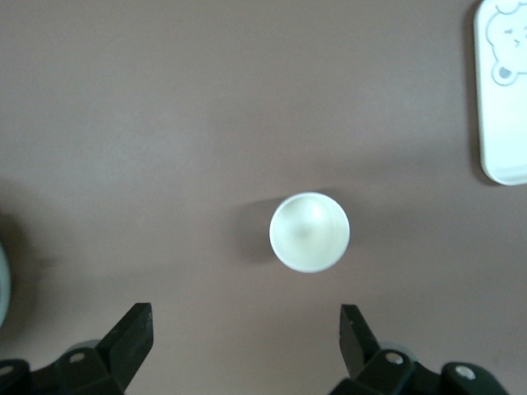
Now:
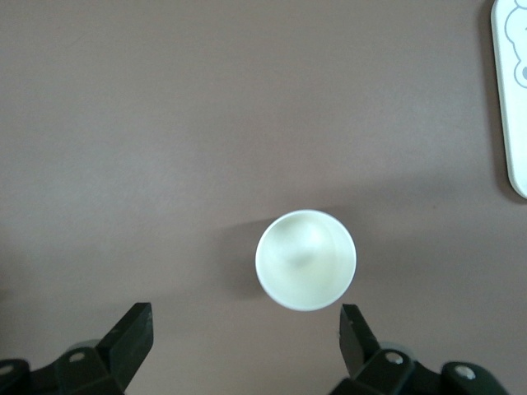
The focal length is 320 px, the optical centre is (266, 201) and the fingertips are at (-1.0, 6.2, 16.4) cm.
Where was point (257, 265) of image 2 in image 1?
[270, 237]
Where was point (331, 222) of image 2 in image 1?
[329, 201]
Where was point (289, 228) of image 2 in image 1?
[295, 206]
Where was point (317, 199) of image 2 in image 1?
[318, 180]
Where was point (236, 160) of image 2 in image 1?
[250, 147]
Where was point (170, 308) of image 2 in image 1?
[195, 272]
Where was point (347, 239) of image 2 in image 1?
[343, 215]
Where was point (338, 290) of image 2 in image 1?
[335, 255]
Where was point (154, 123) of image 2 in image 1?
[179, 115]
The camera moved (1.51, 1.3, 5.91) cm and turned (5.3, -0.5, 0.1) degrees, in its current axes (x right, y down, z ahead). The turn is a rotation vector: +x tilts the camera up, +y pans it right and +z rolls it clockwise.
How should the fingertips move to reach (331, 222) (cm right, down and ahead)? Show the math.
In image 1: (329, 201)
Lens distortion: small, but there's too little parallax to triangulate reliably
Depth ≈ 26.0 cm
Right of the camera = (x - centre x) * depth / focal length = (331 - 266) * 26.0 / 320 = 5.3 cm
Down from the camera = (y - centre y) * depth / focal length = (222 - 201) * 26.0 / 320 = 1.7 cm
From the fingertips = (right, down, depth) - fingertips = (5.3, 1.7, 26.0) - (-1.0, 6.2, 16.4) = (6.3, -4.5, 9.6) cm
Would closing now pinch that exact spot? no
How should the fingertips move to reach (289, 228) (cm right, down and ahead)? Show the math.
In image 1: (295, 206)
Lens distortion: small
Without the rotation = (295, 206) rotated by (-5.3, 0.5, -0.1) degrees = (298, 236)
Parallax in x = 298 - 289 = 9 px, too small to triangulate
Depth ≈ 32.4 cm
Right of the camera = (x - centre x) * depth / focal length = (289 - 266) * 32.4 / 320 = 2.3 cm
Down from the camera = (y - centre y) * depth / focal length = (228 - 201) * 32.4 / 320 = 2.7 cm
From the fingertips = (right, down, depth) - fingertips = (2.3, 2.7, 32.4) - (-1.0, 6.2, 16.4) = (3.3, -3.5, 16.0) cm
Would closing now pinch that exact spot? no
